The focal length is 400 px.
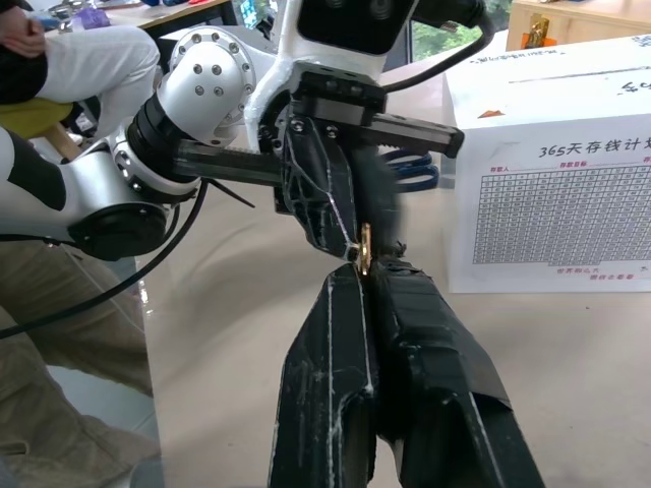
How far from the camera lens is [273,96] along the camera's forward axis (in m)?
0.176

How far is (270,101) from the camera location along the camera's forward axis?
0.177m

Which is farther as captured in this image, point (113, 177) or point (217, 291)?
point (217, 291)

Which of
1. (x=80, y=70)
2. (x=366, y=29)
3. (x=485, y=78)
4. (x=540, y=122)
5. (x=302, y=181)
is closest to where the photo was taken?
(x=302, y=181)

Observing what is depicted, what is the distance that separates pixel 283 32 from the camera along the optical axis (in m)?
0.165

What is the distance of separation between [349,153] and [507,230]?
16.8 centimetres

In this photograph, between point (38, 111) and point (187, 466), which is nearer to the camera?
point (187, 466)

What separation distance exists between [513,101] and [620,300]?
0.561 ft

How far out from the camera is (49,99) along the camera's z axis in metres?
1.068

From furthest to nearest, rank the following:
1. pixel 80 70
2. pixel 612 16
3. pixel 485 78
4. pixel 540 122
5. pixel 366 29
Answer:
pixel 80 70
pixel 612 16
pixel 485 78
pixel 540 122
pixel 366 29

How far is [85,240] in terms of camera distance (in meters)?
0.280

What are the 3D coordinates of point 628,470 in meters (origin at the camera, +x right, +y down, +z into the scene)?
(0.169, 0.124, 0.216)

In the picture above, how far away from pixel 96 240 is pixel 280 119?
0.605 feet

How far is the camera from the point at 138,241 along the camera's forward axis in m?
0.297

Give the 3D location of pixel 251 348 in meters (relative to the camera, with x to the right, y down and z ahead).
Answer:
(-0.053, 0.082, 0.315)

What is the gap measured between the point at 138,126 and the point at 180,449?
0.218 metres

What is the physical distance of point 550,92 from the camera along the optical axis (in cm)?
24.6

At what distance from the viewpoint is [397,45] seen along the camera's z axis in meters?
0.167

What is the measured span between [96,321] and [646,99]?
0.844 metres

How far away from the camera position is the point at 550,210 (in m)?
0.258

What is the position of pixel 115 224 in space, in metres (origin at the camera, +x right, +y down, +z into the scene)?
(-0.142, -0.014, 0.278)

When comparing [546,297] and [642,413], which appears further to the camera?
[546,297]

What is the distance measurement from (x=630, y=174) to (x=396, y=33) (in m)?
0.178
